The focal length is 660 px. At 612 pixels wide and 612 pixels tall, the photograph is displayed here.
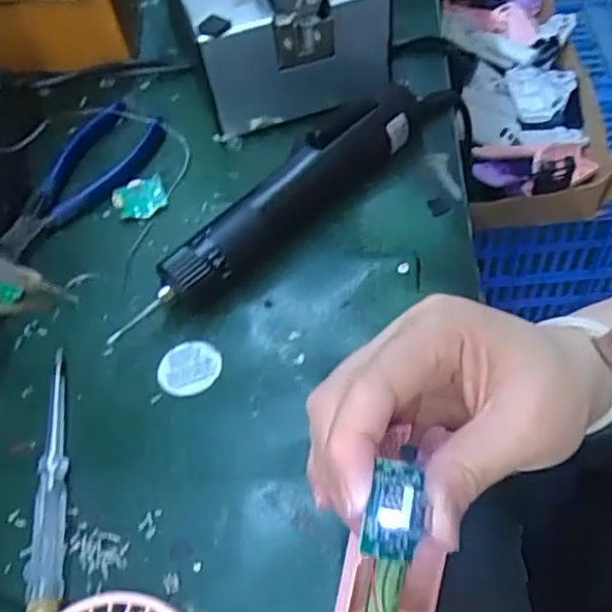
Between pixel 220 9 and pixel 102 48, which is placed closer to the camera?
pixel 220 9

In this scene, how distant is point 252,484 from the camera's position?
32.3cm

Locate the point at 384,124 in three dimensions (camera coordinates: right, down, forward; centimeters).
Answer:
(5.0, -11.4, 41.6)

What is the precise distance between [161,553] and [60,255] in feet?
0.655

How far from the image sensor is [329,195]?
0.404 metres

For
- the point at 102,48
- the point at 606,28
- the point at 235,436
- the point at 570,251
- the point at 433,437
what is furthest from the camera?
the point at 606,28

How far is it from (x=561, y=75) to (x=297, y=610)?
32.79 inches

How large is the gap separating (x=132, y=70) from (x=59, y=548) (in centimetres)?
33.7

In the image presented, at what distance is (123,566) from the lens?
30.6cm

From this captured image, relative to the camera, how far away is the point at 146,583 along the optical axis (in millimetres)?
299

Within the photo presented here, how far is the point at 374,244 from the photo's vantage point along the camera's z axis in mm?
396

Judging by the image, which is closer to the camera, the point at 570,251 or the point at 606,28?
the point at 570,251

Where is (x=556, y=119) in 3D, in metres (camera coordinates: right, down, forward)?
(0.327, -0.243, 0.853)

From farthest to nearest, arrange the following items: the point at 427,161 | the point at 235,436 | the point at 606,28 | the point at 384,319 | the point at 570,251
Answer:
1. the point at 606,28
2. the point at 570,251
3. the point at 427,161
4. the point at 384,319
5. the point at 235,436

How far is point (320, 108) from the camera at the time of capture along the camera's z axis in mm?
461

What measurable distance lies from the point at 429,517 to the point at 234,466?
144mm

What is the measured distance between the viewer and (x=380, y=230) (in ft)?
1.318

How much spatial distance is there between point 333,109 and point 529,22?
2.139ft

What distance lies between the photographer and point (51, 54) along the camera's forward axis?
49.2 cm

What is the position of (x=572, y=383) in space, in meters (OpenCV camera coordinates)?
(0.101, 0.029, 0.243)

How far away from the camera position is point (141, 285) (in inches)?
15.86

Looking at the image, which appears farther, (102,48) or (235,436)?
(102,48)

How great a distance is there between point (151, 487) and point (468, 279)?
0.691 ft
